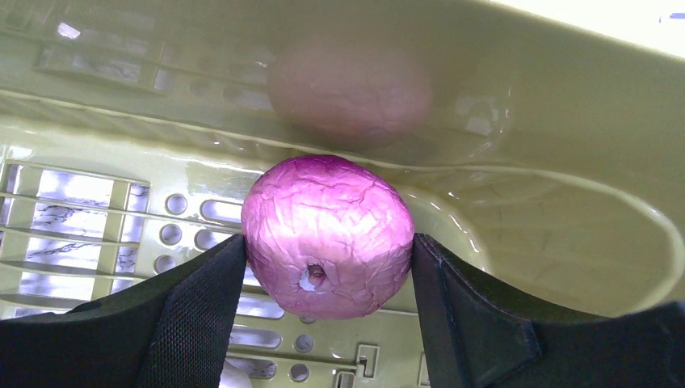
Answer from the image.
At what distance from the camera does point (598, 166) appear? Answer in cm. 9.6
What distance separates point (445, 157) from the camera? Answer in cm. 12.8
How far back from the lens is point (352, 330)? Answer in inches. 7.6
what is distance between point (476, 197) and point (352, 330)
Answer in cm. 9.7
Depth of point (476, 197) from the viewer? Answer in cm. 16.7
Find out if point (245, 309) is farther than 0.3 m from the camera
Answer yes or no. no
